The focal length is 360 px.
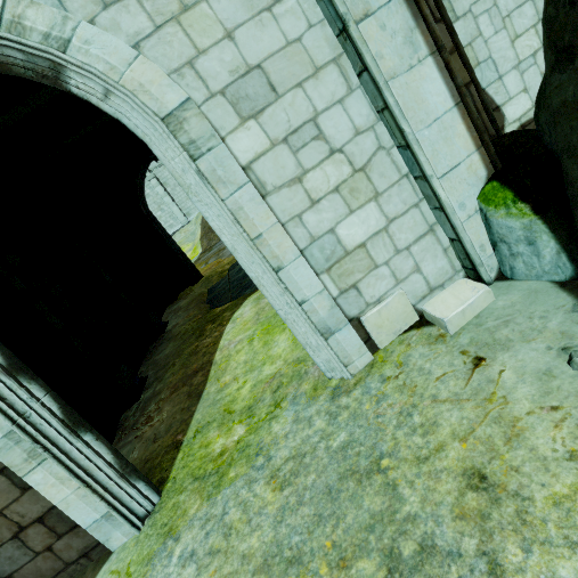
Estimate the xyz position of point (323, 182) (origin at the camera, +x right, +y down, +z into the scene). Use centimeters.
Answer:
(35, -108, 360)

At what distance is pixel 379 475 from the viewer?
2.98 meters

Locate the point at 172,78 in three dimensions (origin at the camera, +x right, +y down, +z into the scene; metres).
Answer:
(-1.02, -1.87, 3.10)

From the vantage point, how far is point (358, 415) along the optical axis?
3647 millimetres

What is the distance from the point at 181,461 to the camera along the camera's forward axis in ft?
15.9

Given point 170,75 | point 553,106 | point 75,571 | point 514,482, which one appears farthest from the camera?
point 75,571

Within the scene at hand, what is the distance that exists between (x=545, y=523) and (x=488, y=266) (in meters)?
2.43

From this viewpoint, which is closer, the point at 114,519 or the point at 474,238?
the point at 474,238

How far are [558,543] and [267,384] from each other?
12.1 feet

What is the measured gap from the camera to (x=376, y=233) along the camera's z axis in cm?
385

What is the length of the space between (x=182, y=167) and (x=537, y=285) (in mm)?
3553

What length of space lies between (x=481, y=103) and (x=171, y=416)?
6324 millimetres

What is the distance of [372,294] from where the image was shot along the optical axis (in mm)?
4034

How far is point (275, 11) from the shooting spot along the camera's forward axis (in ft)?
10.2

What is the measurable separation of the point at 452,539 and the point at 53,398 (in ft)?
12.4

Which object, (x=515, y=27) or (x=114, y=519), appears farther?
(x=515, y=27)

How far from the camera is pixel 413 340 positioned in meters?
3.96

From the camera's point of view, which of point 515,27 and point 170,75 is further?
point 515,27

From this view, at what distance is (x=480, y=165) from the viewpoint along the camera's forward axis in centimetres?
350

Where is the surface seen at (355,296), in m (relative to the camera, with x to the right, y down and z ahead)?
(0.73, 0.07, 4.00)

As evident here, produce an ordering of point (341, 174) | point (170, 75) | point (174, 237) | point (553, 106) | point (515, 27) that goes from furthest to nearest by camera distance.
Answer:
point (174, 237) > point (515, 27) > point (341, 174) > point (170, 75) > point (553, 106)

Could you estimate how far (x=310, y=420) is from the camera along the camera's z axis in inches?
160

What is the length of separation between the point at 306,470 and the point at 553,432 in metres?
2.05
